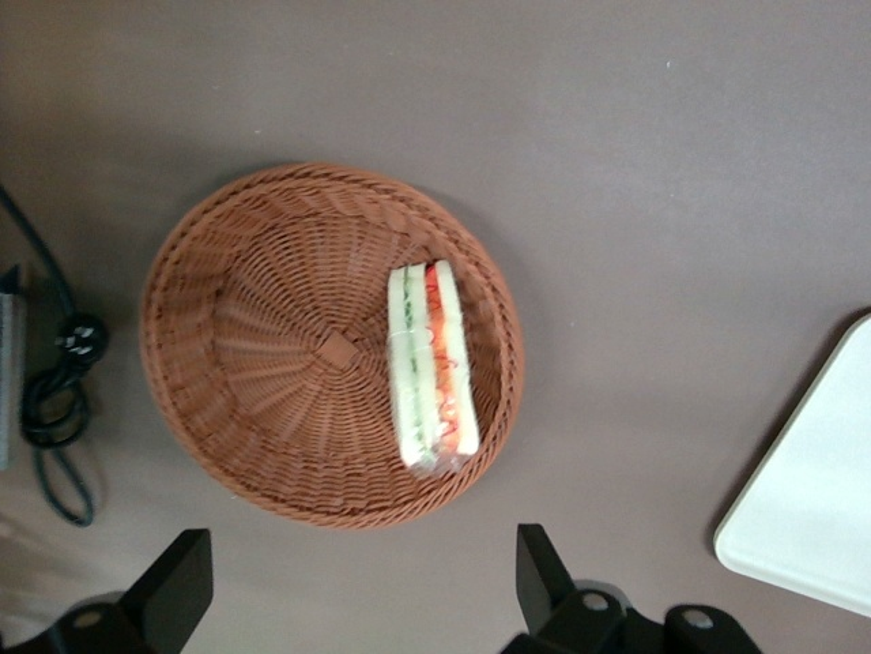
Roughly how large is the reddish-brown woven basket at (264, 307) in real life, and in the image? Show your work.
True size ≈ 28.6 cm
Edges: (147, 284), (517, 407)
Size in the image = √((517 - 147)² + (407 - 284)²) = 390 px
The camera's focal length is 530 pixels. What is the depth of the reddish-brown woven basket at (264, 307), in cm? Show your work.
Depth = focal length · true size / size in the image = 530 · 28.6 / 390 = 38.9 cm
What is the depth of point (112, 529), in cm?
52.9
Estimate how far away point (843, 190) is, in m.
0.38
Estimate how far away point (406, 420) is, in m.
0.34
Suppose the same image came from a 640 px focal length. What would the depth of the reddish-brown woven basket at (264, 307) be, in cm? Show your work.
Depth = focal length · true size / size in the image = 640 · 28.6 / 390 = 46.9 cm
